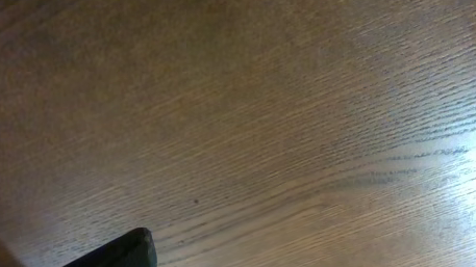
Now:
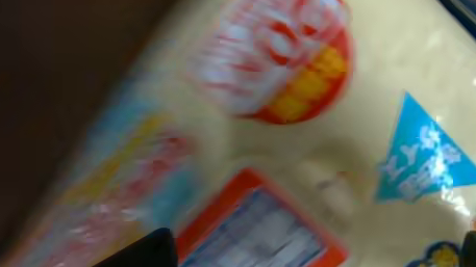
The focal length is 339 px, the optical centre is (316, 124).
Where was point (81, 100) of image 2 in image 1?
out of view
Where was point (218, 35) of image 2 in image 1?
out of view
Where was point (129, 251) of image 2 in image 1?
on the gripper
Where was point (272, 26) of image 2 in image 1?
out of view
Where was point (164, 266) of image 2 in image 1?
on the gripper
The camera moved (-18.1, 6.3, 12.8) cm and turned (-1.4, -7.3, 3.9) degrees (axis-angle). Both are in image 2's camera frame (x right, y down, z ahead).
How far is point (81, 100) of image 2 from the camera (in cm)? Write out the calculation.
In image 1: out of view, so can't triangulate
Estimated depth ≈ 12.0 cm
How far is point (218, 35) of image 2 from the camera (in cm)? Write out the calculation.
In image 1: out of view, so can't triangulate
Estimated depth ≈ 8.9 cm
